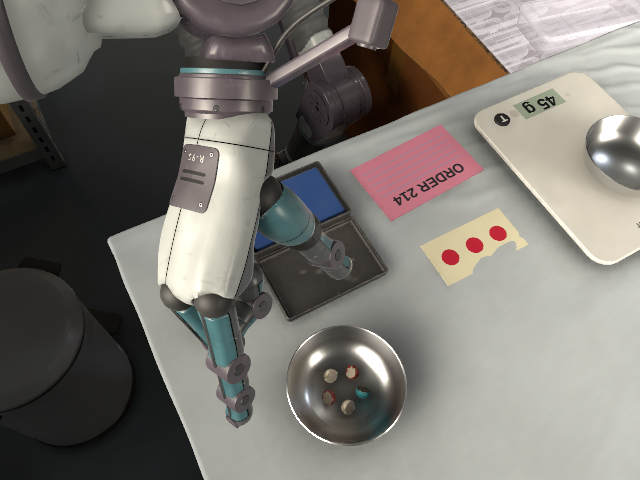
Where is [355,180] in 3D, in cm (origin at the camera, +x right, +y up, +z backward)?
(3.8, 6.4, -58.7)

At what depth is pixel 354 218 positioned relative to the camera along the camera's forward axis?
554mm

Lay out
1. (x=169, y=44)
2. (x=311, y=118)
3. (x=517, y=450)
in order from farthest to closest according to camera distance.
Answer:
1. (x=169, y=44)
2. (x=311, y=118)
3. (x=517, y=450)

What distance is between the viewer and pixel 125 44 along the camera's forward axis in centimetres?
175.9

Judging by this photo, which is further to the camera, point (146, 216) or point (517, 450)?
point (146, 216)

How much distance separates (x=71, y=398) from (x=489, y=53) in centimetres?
92.2

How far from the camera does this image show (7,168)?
1.421 meters

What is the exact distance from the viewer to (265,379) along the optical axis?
18.81 inches

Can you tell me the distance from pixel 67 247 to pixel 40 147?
274mm

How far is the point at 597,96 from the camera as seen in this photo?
0.637 meters

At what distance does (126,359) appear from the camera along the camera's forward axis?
1.194 metres

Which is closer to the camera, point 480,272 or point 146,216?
point 480,272

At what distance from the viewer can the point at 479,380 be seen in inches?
19.03

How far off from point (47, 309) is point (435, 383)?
2.288ft

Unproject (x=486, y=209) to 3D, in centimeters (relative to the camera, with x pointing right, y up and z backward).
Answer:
(17.6, 3.2, -57.5)

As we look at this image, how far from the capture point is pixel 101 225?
142.4 centimetres

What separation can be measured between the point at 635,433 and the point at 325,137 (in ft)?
2.656

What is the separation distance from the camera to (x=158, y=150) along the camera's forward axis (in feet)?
5.090

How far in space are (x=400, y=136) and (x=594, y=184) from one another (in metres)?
0.211

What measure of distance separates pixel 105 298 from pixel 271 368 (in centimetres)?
96.8

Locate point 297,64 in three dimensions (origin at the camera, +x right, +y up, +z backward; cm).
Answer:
(-1.3, 10.5, -32.5)

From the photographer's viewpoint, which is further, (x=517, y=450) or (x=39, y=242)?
(x=39, y=242)

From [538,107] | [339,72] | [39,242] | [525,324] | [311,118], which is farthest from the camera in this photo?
[39,242]
